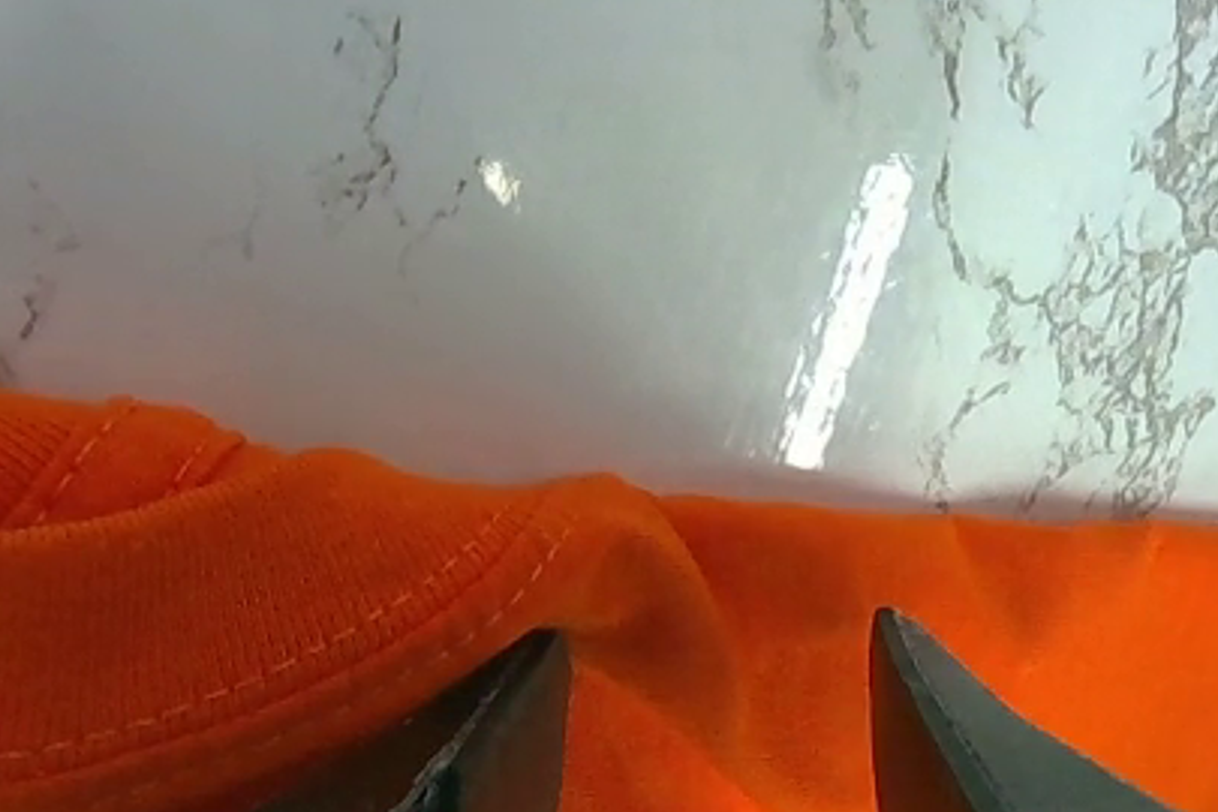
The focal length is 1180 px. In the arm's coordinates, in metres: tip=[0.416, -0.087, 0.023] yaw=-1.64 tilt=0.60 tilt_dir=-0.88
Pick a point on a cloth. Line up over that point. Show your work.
Cloth: at (94, 618)
Spot straight below the gripper: (703, 634)
Gap right in the picture ≈ -0.064 m
Gap up in the picture ≈ 0.030 m
Picture right, in the arm's axes = (cos(yaw), sin(yaw)) = (cos(-1.64), sin(-1.64)) = (-0.069, -0.998)
Picture up, in the arm's axes = (-sin(yaw), cos(yaw)) = (0.998, -0.069)
Move = gap right × picture right + gap up × picture up = -0.064 × (-0.069, -0.998) + 0.030 × (0.998, -0.069) = (0.034, 0.062) m
Goal = tip + move = (0.416, -0.087) + (0.034, 0.062) = (0.450, -0.025) m
Distance to move = √(0.034² + 0.062²) = 0.071 m
Lined up before the move (within 0.02 m)? 0.071 ≥ 0.02, so no
